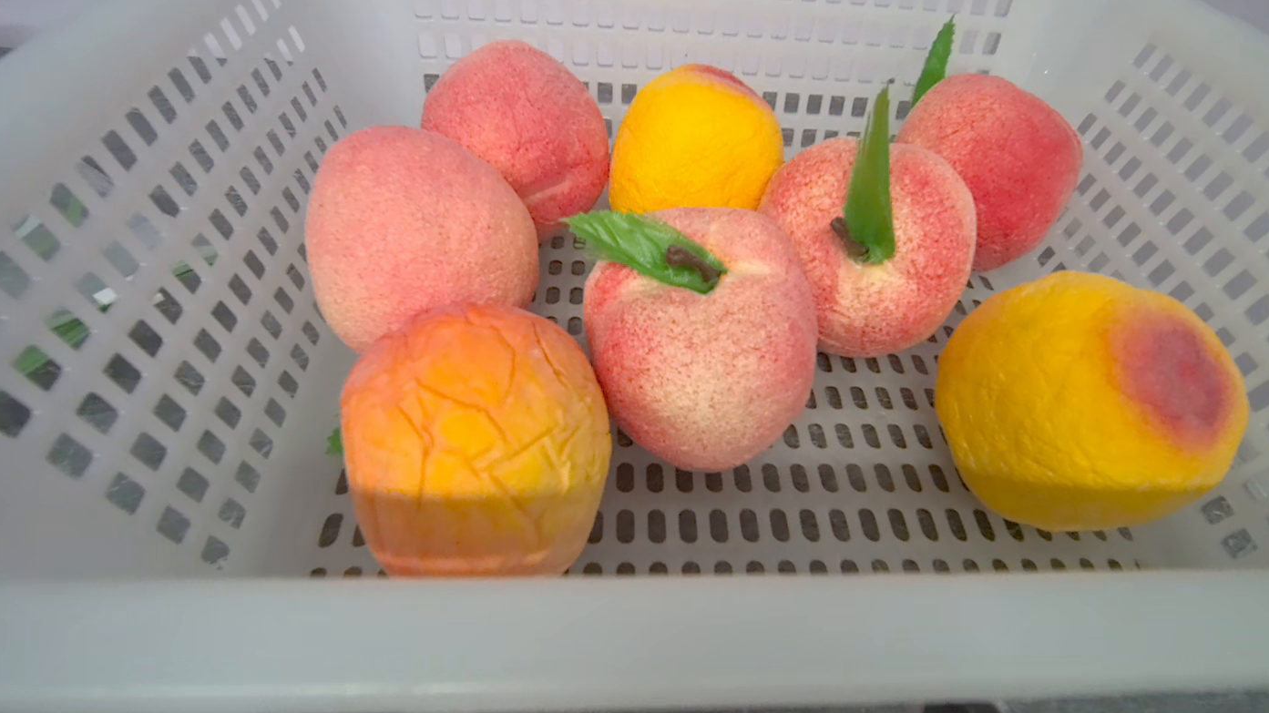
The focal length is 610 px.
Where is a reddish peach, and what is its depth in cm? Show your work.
Pixel: (1007, 140)
Edge pixels: (950, 76), (1045, 233)
Size in pixels = sqrt((1045 - 950)^2 + (233 - 76)^2) = 184 px
True size: about 6.6 cm
Distance = focal length * true size / size in pixels = 610 * 6.6 / 184 = 21.9 cm
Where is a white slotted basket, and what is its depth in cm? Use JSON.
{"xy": [65, 519], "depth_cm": 11.9}
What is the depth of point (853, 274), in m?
0.193
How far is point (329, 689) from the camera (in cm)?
6.5
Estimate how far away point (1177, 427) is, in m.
0.153
